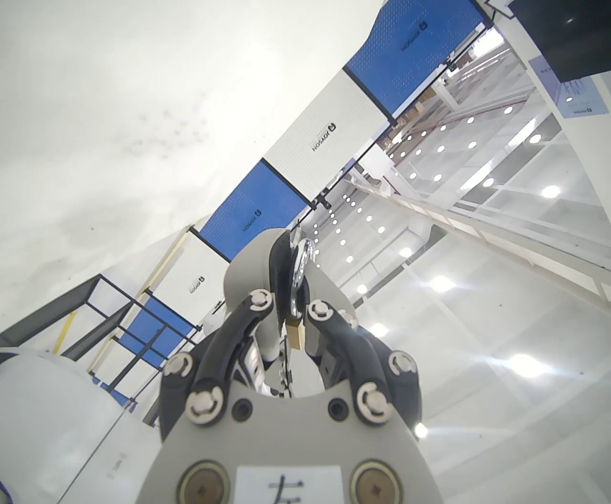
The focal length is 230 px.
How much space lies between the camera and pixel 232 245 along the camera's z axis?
3.62 metres

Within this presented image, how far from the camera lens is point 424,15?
235.0cm

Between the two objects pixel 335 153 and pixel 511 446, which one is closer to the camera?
pixel 335 153

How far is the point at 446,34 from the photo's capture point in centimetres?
238.3

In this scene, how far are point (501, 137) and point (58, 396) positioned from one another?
12.52 metres

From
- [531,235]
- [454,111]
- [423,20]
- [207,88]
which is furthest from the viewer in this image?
[454,111]

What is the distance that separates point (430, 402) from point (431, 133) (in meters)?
12.38

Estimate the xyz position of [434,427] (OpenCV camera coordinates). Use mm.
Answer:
(4231, 5405, 6667)

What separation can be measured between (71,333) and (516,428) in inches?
383.07

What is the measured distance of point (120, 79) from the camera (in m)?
0.12

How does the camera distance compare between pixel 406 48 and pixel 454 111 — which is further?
pixel 454 111

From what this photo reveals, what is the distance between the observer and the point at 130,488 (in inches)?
12.48

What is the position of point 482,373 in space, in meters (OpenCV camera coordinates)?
(5.556, 3.621, 6.481)

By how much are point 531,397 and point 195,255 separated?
905.1 cm

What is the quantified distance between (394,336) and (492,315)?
3340mm

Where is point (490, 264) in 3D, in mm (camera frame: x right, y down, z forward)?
(6704, 397, 7604)

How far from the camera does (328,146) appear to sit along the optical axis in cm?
300.6

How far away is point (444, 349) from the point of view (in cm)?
750.6

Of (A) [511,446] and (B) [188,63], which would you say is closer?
(B) [188,63]

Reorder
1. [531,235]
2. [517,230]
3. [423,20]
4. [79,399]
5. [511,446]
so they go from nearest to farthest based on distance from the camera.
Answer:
[79,399]
[423,20]
[511,446]
[531,235]
[517,230]

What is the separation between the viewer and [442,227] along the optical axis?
9578mm

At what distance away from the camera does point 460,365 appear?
6.96 meters

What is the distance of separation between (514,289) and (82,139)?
378.78 inches
